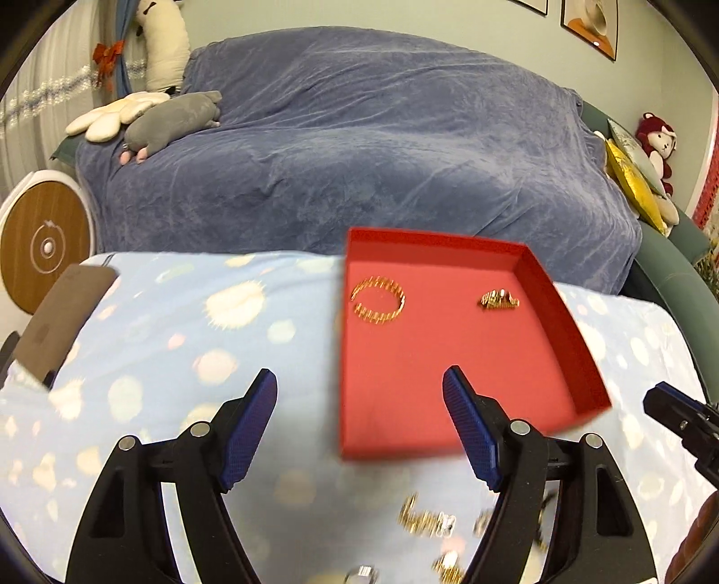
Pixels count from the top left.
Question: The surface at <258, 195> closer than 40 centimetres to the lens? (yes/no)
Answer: No

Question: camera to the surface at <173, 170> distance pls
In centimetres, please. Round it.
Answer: 63 centimetres

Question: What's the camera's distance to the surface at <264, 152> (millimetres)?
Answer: 669 millimetres

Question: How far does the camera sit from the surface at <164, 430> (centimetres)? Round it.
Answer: 17 centimetres

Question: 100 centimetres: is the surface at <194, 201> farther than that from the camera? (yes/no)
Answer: No

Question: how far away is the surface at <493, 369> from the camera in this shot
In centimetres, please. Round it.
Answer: 25 centimetres

